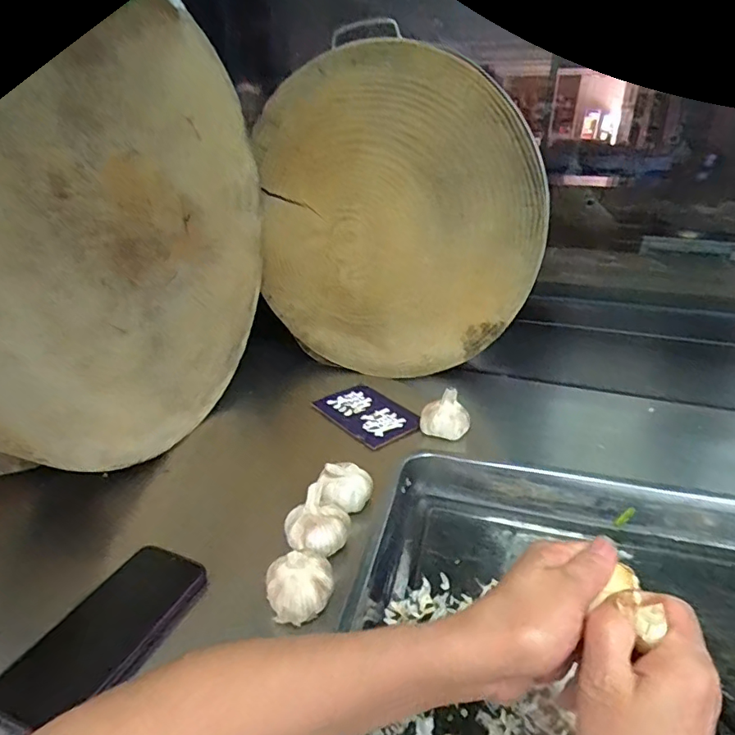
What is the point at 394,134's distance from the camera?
0.609 meters

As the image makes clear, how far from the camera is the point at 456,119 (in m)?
0.585

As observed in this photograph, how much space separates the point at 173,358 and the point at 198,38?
33.0 cm

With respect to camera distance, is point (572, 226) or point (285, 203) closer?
point (285, 203)

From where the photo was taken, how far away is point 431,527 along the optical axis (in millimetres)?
500

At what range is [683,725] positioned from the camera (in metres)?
0.225

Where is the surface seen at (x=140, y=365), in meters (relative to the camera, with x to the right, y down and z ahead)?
(-0.244, -0.002, 0.543)

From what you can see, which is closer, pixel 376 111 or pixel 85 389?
pixel 85 389

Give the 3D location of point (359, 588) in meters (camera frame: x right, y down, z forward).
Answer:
(-0.006, 0.169, 0.385)

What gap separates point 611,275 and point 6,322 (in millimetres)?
1447

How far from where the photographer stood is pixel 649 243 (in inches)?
84.48

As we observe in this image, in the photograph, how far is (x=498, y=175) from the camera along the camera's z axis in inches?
23.93

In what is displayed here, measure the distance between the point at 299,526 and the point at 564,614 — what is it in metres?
0.260

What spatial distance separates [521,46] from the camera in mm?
2149

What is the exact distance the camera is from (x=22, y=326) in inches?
15.24

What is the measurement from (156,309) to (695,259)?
7.238 feet

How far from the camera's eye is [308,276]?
0.756m

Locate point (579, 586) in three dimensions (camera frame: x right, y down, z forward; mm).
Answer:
(115, 119, 275)

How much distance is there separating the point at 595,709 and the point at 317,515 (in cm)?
28.1

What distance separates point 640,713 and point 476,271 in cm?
52.3

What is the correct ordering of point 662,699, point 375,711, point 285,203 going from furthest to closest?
point 285,203, point 375,711, point 662,699

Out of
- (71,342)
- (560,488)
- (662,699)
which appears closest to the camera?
(662,699)

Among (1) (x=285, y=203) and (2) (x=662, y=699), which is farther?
(1) (x=285, y=203)
